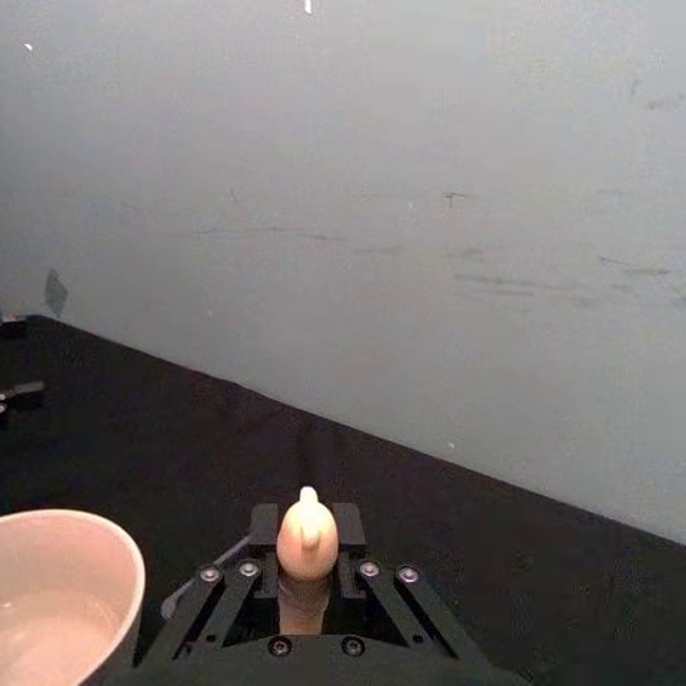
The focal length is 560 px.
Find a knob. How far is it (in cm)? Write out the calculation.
Position in the image: (305, 533)
Opposite edges: (279, 560), (336, 560)
Span in the image = 336 - 279 = 57 px
True span ≈ 1.4 cm
Depth = focal length × true span / span in the image = 560 × 1.4 / 57 = 13.8 cm
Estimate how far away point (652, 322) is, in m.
0.356
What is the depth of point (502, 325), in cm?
42.0
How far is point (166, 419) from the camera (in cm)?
55.9
